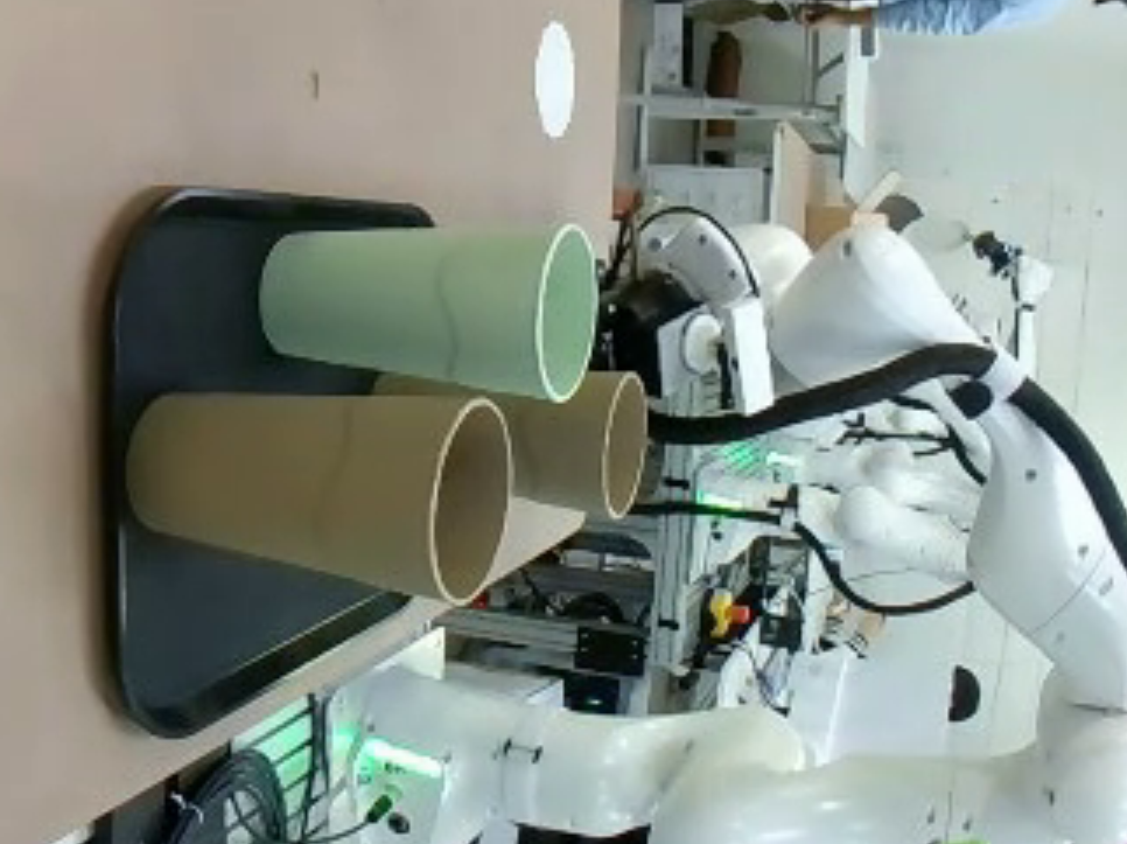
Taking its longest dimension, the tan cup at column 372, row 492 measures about 16.9 cm.
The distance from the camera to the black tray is 64.1 cm.
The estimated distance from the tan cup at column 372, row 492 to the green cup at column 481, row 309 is 12.8 cm.
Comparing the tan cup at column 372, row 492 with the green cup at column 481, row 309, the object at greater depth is the green cup.
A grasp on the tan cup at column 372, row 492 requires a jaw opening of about 7.3 cm.
